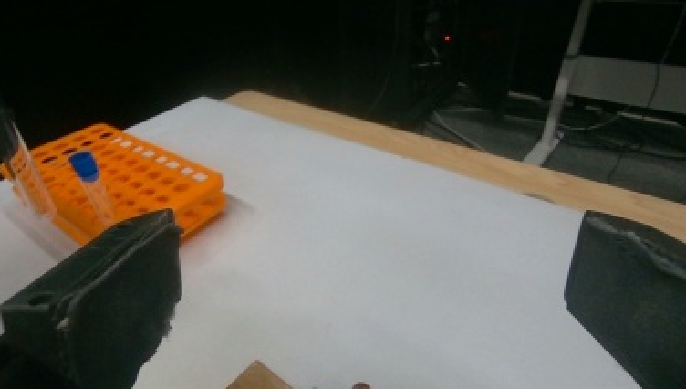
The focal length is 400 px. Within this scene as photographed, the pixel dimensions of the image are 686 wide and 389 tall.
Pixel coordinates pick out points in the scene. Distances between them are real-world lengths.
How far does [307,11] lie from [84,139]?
1272 mm

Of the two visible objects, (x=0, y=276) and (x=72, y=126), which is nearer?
(x=0, y=276)

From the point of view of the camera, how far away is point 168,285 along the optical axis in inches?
3.13

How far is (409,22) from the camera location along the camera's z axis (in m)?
1.536

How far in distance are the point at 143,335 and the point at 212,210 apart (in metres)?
0.331

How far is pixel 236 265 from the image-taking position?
35.1 centimetres

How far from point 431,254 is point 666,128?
200.8 centimetres

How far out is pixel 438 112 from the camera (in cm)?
205.9

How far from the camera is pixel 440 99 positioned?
6.869 ft

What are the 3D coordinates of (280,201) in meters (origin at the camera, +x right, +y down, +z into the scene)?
(-0.068, 0.008, 0.427)

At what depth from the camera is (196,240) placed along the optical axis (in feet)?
1.247

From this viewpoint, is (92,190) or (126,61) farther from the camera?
(126,61)

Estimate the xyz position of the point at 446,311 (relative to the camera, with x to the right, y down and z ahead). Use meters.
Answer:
(0.078, 0.089, 0.302)

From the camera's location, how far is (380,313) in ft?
0.993

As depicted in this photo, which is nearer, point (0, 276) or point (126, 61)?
point (0, 276)

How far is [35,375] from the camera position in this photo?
0.180ft

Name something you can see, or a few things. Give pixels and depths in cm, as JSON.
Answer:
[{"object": "orange rack", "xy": [145, 174], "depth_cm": 39.4}]

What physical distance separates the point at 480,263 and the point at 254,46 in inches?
60.65
